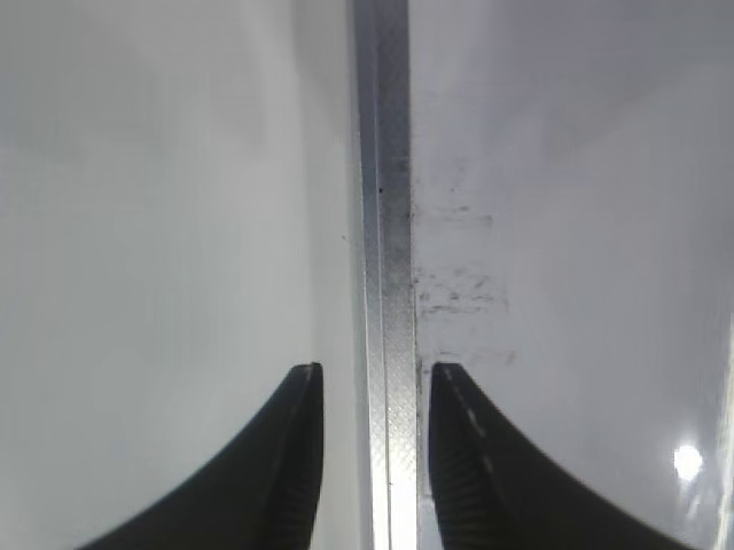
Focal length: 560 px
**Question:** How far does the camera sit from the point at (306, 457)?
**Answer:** 3.7 in

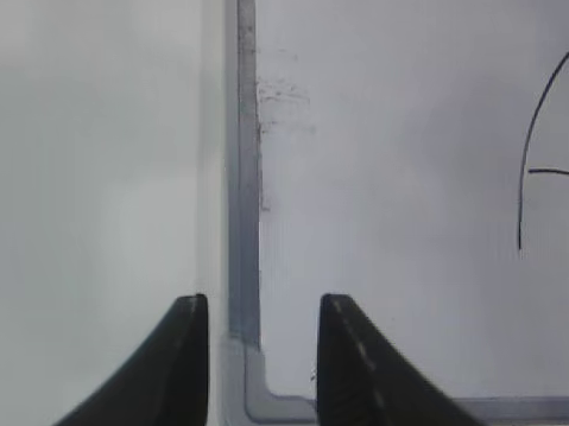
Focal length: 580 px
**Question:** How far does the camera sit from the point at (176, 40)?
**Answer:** 13.6 in

